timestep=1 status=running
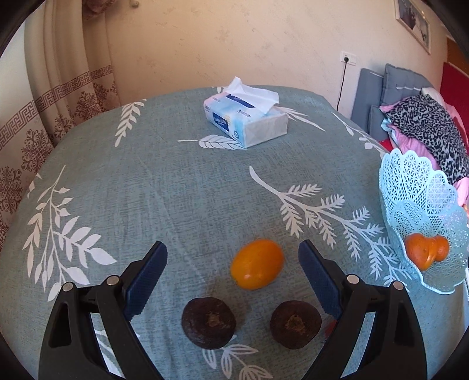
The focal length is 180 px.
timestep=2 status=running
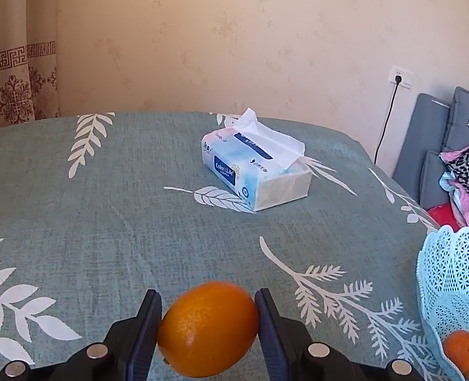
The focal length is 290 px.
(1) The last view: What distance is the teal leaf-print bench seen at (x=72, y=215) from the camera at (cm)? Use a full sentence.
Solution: The teal leaf-print bench seen at (x=72, y=215) is at a depth of 27.1 centimetres.
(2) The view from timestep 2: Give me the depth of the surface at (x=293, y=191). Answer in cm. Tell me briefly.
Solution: The depth at the surface at (x=293, y=191) is 35.0 centimetres.
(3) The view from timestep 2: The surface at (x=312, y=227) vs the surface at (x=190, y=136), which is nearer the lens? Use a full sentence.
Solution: Checking the surface at (x=312, y=227) against the surface at (x=190, y=136), the one with less depth is the surface at (x=312, y=227).
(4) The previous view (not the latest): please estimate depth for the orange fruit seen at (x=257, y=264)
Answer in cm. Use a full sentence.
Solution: Judging by eye, the orange fruit seen at (x=257, y=264) is 12.4 centimetres from the camera.
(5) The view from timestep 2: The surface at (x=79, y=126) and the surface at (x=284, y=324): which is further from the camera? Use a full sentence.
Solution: Of the surface at (x=79, y=126) and the surface at (x=284, y=324), the one sitting further away is the surface at (x=79, y=126).
